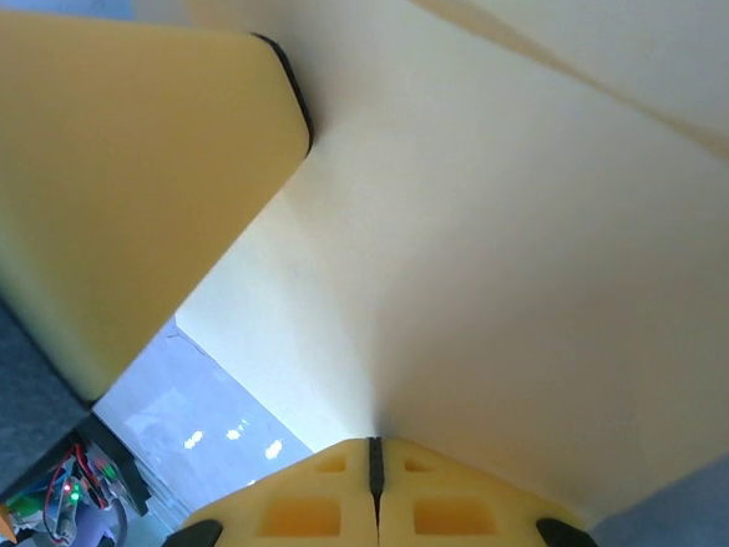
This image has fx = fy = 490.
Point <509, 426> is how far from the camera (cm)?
about 6.8cm
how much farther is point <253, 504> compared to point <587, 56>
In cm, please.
about 2.6cm
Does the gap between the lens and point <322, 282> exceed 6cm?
yes
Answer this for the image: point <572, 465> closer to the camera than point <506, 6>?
no
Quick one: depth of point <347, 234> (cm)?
about 7.1cm
